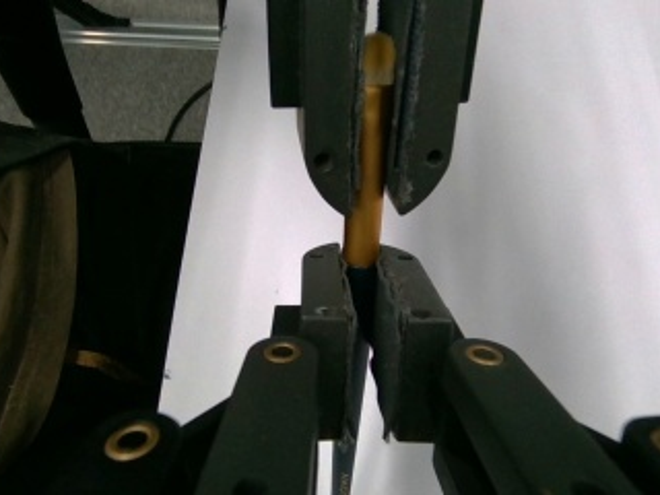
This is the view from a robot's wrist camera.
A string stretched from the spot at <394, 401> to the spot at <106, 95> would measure forty-six inches.
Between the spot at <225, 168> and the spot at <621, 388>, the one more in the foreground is the spot at <621, 388>.
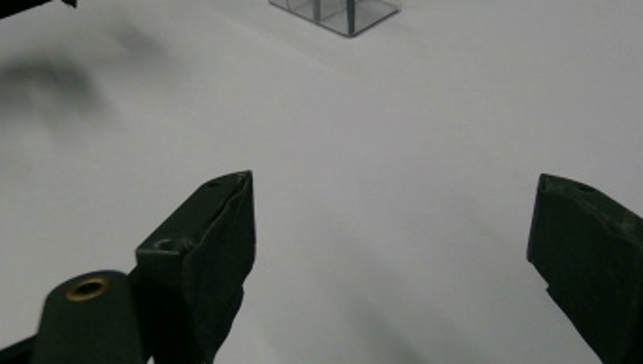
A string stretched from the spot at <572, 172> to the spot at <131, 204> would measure nine inches.
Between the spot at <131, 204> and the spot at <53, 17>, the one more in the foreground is the spot at <131, 204>.
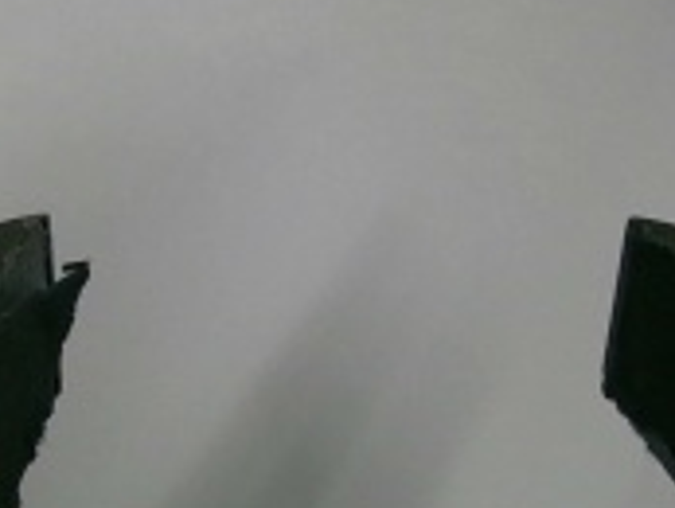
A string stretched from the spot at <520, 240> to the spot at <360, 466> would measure three inches.
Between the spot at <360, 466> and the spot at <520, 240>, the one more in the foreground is the spot at <360, 466>.
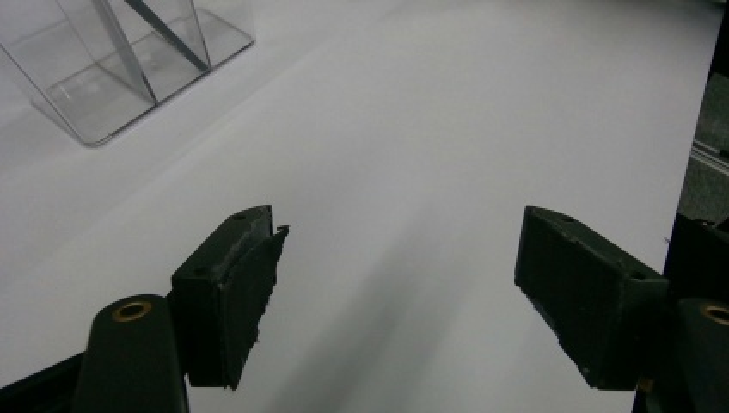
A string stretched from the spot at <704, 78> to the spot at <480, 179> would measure nine inches.
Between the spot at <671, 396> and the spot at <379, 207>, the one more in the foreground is the spot at <671, 396>.
